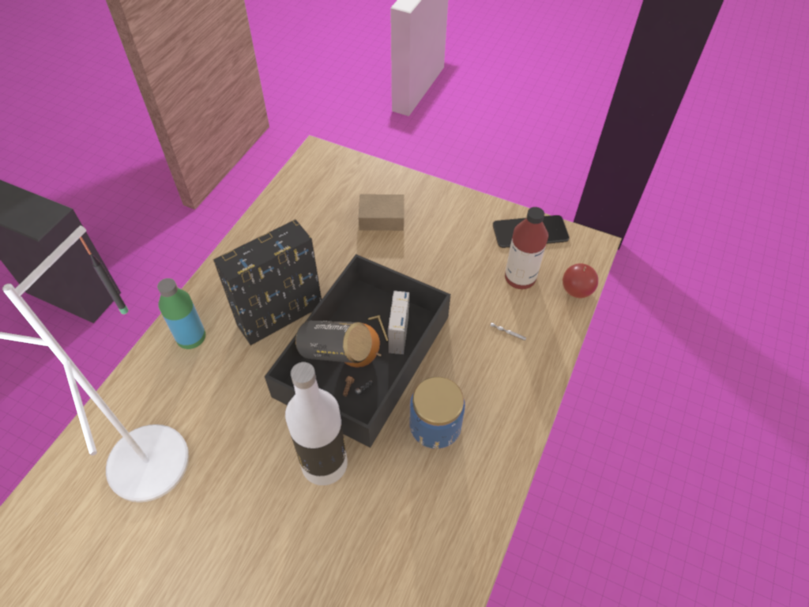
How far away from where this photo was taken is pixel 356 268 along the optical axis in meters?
1.272

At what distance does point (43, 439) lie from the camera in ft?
6.589

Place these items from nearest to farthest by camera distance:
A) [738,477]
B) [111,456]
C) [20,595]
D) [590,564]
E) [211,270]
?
[20,595] < [111,456] < [211,270] < [590,564] < [738,477]

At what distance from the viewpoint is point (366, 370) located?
1.188m

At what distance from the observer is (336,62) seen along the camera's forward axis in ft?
10.231

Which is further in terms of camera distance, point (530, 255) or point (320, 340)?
point (530, 255)

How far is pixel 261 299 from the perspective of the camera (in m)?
1.141

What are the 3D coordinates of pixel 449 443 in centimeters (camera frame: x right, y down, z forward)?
(7.4, 23.2, 109.5)

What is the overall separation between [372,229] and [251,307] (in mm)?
351

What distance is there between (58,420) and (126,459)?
1.157 meters

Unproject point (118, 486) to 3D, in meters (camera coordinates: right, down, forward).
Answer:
(-0.454, 0.290, 1.049)

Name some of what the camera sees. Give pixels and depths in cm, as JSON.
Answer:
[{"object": "box", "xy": [398, 322], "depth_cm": 115.2}]

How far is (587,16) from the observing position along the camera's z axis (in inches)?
132.16

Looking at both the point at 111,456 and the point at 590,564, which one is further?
the point at 590,564

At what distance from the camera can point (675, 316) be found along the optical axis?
2.288 metres

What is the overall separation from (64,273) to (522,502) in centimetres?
163.7

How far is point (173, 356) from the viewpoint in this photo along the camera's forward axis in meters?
1.206

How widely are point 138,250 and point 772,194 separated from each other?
8.096 ft
